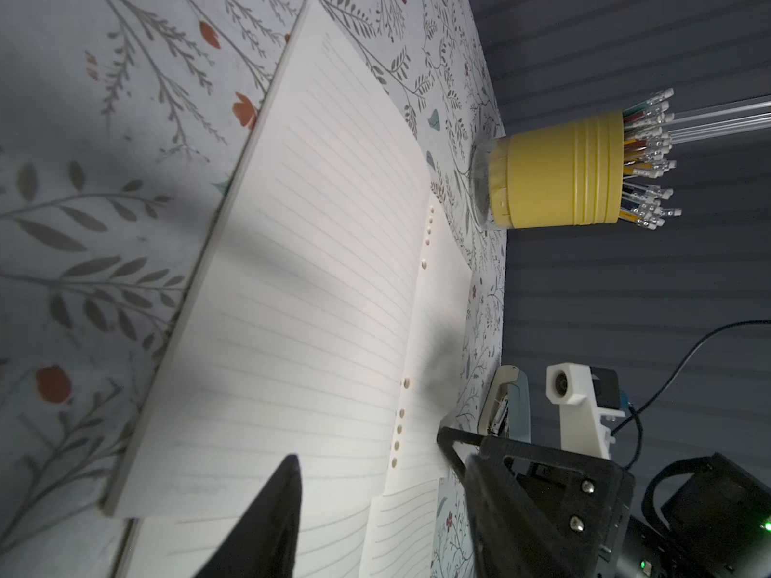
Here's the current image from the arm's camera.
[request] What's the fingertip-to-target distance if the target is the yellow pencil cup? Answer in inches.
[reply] 14.4 inches
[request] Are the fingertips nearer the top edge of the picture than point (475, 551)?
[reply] yes
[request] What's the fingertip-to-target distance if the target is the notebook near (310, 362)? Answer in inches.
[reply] 2.7 inches
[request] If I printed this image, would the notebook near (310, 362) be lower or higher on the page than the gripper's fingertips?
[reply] higher
